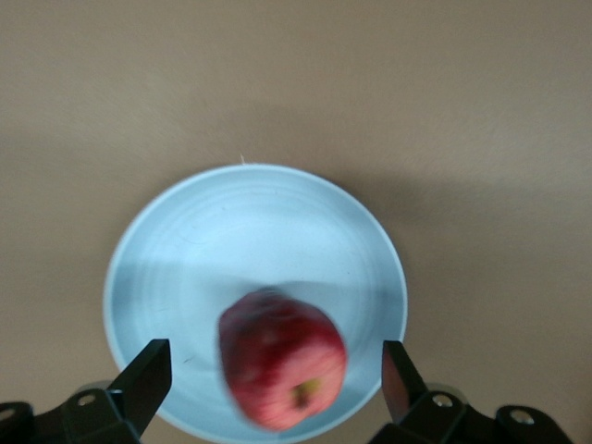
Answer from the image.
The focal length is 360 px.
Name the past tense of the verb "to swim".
Swam
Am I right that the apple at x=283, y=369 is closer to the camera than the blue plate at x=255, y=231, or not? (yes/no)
yes
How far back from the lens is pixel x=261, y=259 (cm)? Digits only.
25.5
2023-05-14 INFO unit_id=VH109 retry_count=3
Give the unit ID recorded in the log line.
VH109
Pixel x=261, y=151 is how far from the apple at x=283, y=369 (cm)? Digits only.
14.0
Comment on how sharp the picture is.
The picture is soft and a bit blurry, with little fine detail visible.
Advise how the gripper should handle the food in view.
Close the jaws gently around the sides of the apple so that it isn't bruised.
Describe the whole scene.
A red apple rests on a round, light blue plate, towards the near side of it. The plate is on a plain tan or brownish surface. Two dark gripper fingers reach in from the bottom corners.
